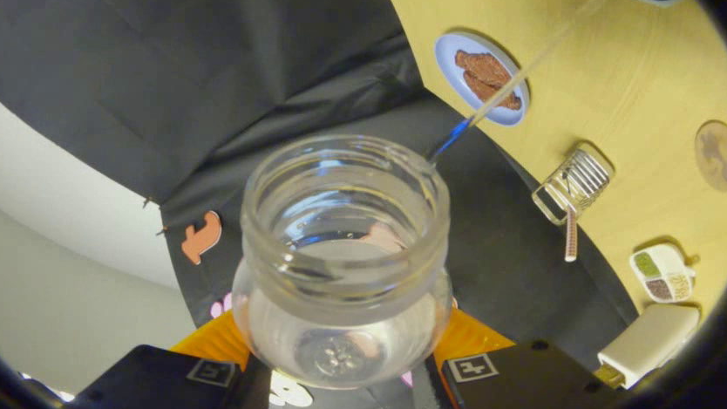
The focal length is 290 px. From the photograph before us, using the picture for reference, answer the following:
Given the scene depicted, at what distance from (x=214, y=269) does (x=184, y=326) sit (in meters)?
1.880

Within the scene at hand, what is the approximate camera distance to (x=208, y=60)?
0.831 m

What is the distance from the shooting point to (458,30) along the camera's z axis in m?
0.375

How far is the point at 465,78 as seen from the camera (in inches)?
18.65

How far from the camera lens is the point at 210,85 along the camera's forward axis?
3.034ft

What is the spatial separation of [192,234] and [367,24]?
132.0 cm

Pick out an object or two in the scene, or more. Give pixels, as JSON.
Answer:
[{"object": "bottle", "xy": [343, 265]}, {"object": "coaster", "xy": [717, 156]}]

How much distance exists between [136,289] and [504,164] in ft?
11.358

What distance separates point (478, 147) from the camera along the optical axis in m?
0.708

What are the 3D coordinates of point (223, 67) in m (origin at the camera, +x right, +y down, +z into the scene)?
(-0.532, -0.592, 0.878)

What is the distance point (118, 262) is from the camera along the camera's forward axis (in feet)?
6.753

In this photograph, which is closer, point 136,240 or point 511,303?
point 511,303

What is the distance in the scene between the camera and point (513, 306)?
56.5 cm

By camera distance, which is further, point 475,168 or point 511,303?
point 475,168

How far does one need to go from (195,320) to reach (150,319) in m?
1.989

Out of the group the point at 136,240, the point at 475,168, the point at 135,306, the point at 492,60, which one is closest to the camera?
the point at 492,60

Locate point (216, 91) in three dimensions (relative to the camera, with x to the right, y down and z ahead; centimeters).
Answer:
(-58.8, -51.3, 95.3)

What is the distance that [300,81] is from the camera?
1003 mm
